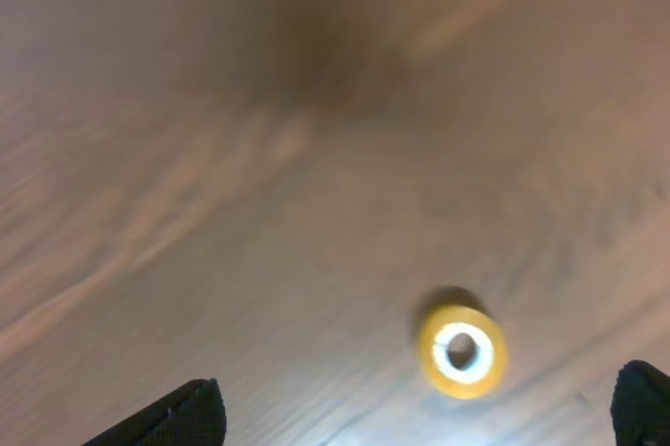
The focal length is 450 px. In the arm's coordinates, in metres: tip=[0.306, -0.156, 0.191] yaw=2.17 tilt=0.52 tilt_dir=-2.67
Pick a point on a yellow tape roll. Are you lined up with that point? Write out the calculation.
Yellow tape roll: pixel (469, 381)
Spot straight below the gripper: (377, 326)
Error right in the image ≈ 0.056 m
Error up in the image ≈ -0.033 m
Image right, in the arm's axes = (cos(yaw), sin(yaw)) = (cos(2.17), sin(2.17)) = (-0.564, 0.826)
Image up, in the arm's axes = (-sin(yaw), cos(yaw)) = (-0.826, -0.564)
Move = error right × image right + error up × image up = 0.056 × (-0.564, 0.826) + (-0.033) × (-0.826, -0.564) = (-0.004, 0.065) m
Goal = tip + move = (0.306, -0.156) + (-0.004, 0.065) = (0.302, -0.091) m
Distance to move = √((-0.004)² + 0.065²) = 0.065 m
Lined up (within 0.02 m)? 0.065 ≥ 0.02, so no
